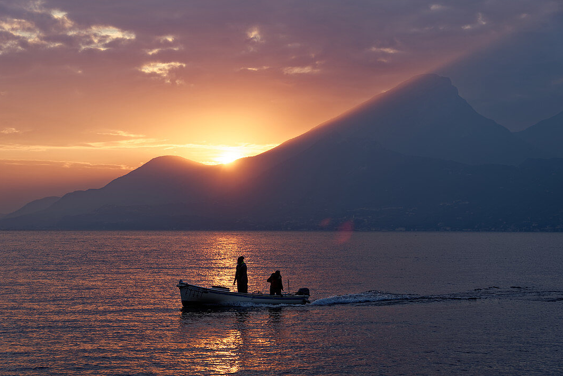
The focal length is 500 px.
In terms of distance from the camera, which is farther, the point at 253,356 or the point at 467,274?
the point at 467,274

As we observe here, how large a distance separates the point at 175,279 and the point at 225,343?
37.0 m

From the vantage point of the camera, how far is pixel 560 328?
119 feet

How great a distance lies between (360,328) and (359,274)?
38.6 m

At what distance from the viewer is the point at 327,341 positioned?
1249 inches

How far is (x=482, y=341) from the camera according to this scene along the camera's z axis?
32170 mm

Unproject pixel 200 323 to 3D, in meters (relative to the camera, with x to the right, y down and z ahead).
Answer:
(-6.04, 10.18, 37.26)

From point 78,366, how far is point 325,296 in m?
30.4

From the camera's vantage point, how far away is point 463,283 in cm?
6463

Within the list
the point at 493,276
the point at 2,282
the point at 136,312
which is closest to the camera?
the point at 136,312

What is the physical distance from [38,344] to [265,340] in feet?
45.5

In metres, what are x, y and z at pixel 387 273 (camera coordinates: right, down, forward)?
(16.40, 13.31, 76.93)

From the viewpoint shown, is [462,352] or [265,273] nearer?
[462,352]

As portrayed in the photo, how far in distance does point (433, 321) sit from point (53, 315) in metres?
29.9

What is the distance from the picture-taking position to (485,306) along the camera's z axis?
46058 millimetres

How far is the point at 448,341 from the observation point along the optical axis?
3193cm

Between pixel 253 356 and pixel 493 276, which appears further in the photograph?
pixel 493 276

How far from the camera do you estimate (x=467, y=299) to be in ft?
165

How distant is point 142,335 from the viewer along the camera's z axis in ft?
107

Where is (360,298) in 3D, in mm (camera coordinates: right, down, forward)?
(7676, 10658, 48007)

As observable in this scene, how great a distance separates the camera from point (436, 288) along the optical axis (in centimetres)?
6006

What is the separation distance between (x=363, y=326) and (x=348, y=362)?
928 centimetres

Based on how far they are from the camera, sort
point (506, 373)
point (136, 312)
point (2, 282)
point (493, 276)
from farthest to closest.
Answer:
point (493, 276), point (2, 282), point (136, 312), point (506, 373)
